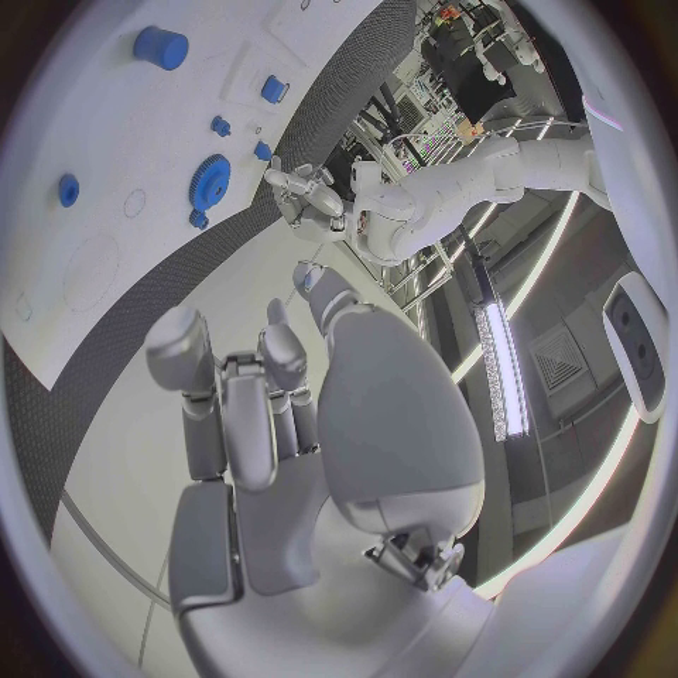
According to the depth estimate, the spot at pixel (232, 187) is 240 mm from the camera.
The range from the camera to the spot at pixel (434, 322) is 2229 mm.
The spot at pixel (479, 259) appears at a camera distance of 549 mm.
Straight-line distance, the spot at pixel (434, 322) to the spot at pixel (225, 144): 2517 mm.
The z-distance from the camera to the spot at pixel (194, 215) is 191 mm.
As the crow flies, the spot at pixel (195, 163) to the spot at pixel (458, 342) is 2392 mm.
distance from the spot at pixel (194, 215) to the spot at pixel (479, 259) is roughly 809 mm
